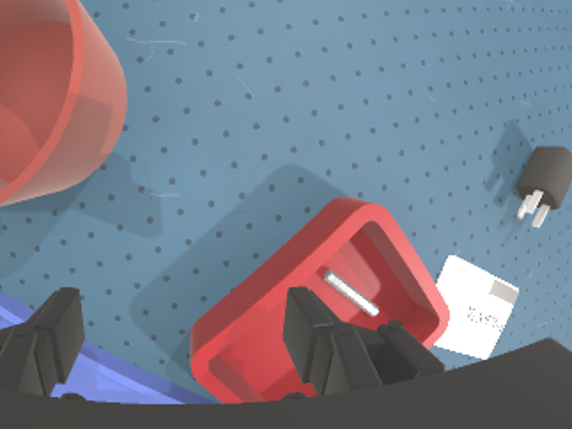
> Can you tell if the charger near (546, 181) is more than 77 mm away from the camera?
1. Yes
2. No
1.
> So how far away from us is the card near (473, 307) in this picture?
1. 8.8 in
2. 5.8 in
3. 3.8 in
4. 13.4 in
1.
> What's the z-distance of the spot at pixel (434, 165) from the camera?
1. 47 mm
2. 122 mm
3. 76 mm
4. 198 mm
4.
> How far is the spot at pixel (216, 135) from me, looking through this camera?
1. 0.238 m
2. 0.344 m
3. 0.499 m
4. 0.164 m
4.
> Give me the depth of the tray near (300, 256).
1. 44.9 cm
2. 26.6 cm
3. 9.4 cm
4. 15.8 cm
4.
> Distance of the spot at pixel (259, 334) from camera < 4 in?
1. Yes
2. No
2.
